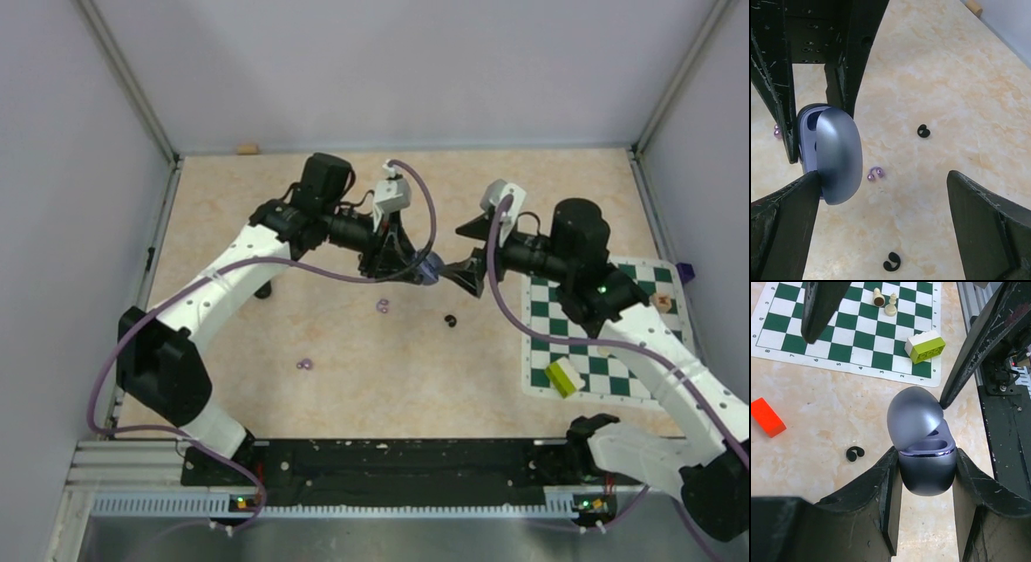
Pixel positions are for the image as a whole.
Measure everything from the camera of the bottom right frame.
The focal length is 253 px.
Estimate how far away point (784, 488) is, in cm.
34.0
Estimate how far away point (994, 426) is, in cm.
47.4
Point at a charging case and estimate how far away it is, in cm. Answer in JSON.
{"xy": [926, 470], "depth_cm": 10.8}
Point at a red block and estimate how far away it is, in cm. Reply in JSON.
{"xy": [765, 417], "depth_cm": 34.5}
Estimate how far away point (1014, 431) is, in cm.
48.2
